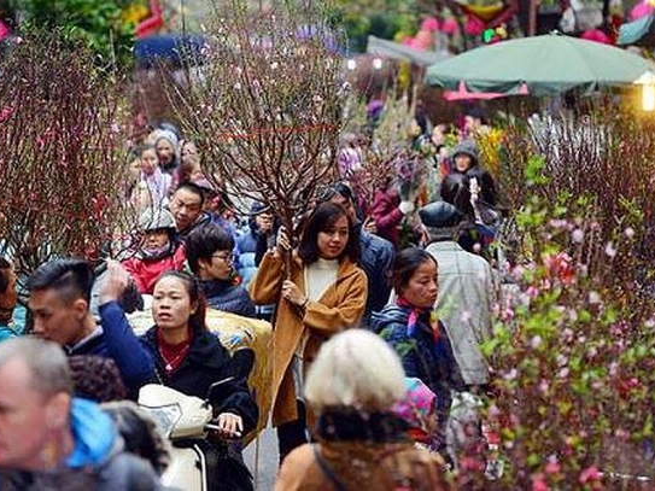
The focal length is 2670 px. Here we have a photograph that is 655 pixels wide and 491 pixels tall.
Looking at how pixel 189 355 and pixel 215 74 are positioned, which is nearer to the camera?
pixel 189 355

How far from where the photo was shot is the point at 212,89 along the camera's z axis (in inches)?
686

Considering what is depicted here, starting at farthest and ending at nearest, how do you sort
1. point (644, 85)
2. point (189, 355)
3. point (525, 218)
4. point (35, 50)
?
point (644, 85) > point (35, 50) > point (189, 355) > point (525, 218)

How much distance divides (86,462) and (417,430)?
2.22 meters

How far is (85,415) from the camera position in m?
7.85

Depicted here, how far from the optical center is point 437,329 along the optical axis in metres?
13.4

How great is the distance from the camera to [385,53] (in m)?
59.0

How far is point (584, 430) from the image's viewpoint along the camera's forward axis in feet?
30.1

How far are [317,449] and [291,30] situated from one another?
9535mm

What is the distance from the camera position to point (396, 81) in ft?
150

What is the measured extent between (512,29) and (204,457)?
36.7 meters

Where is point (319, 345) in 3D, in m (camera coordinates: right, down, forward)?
(-0.05, 0.58, 15.40)

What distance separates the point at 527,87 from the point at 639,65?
1.54 m

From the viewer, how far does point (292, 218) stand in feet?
54.7

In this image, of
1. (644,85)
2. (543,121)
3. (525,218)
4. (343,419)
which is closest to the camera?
(343,419)

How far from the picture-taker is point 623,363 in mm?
9681

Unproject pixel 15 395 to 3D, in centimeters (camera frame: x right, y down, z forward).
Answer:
(-88, 42, 751)

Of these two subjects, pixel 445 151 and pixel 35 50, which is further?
pixel 445 151

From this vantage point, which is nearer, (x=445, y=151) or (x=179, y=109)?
(x=179, y=109)

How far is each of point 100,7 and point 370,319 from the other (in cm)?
2476

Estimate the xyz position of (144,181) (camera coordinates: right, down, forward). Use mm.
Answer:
(-1539, -537, 22395)

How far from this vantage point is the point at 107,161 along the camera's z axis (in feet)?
51.5

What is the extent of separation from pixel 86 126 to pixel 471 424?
250 inches
